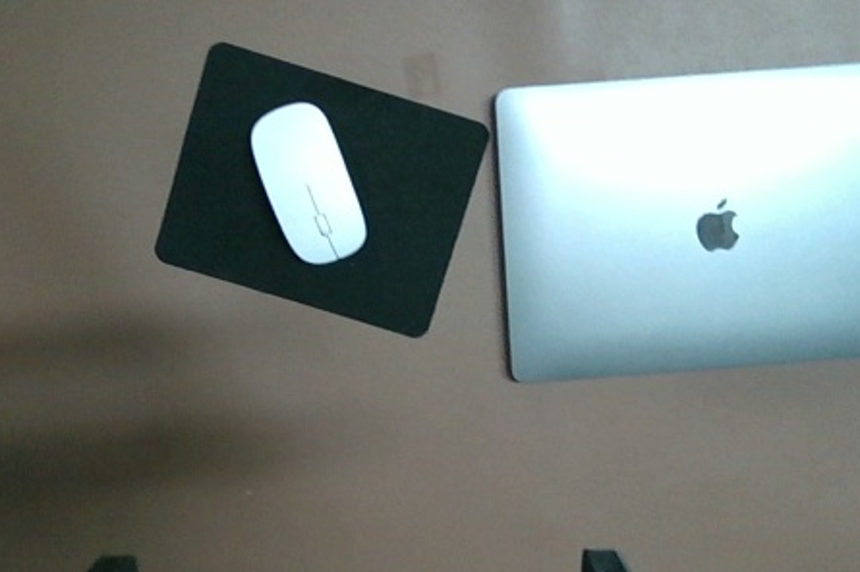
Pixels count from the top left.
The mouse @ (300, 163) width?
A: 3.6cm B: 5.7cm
B
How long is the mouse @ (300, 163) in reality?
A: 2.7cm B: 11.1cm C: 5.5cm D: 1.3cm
B
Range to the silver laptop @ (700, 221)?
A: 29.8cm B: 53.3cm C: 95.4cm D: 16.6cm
B
